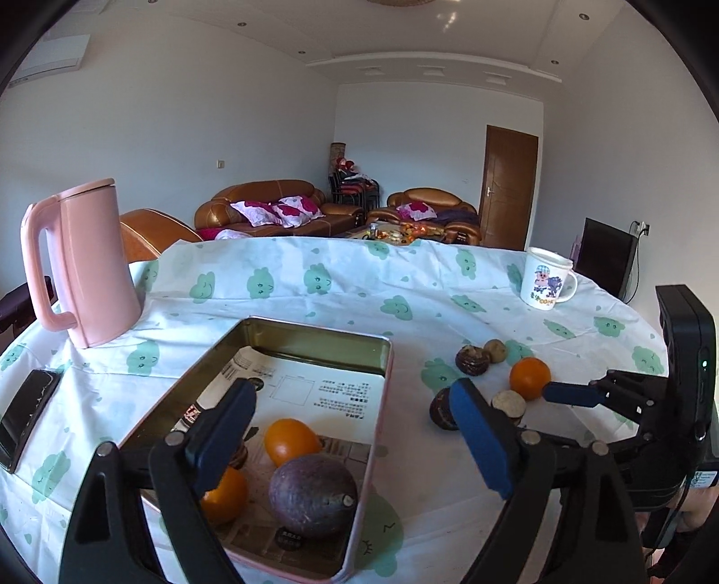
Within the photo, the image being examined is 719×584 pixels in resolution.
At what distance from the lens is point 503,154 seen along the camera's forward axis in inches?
133.24

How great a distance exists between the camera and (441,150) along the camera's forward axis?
12.197 feet

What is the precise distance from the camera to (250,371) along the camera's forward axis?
25.3 centimetres

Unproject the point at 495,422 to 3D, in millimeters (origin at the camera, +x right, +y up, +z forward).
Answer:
(50, -40, 80)

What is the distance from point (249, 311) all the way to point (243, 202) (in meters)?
2.432

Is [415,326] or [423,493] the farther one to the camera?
[415,326]

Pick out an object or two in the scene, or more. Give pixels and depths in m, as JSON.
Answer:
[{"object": "purple passion fruit", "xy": [312, 494], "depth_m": 0.110}]

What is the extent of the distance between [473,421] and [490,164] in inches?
184.34

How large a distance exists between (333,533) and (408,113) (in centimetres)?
493.5

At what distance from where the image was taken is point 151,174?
1.734m

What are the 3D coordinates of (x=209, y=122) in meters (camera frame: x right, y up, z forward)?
(-1.473, 1.909, 2.075)

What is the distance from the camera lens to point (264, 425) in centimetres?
19.8

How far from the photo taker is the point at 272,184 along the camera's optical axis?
298.5 centimetres

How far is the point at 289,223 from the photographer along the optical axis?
260.9cm

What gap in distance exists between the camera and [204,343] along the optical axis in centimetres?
28.3

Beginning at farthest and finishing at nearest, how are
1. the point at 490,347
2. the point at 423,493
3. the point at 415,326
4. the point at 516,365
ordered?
the point at 415,326 > the point at 490,347 > the point at 516,365 > the point at 423,493

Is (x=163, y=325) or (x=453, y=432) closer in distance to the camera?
(x=453, y=432)

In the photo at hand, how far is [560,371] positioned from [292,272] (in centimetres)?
42.0
